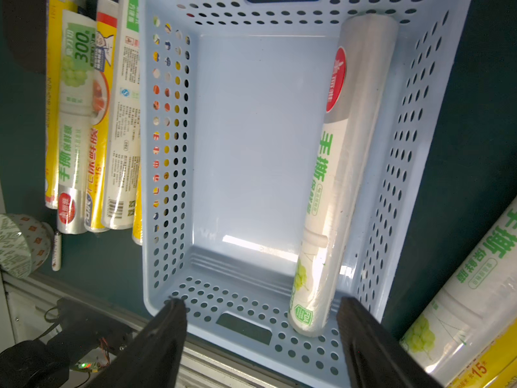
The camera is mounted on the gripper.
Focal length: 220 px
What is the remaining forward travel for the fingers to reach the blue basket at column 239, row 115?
8.5 in.
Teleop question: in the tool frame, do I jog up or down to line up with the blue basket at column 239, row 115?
Up.
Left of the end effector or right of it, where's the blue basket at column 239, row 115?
Left.
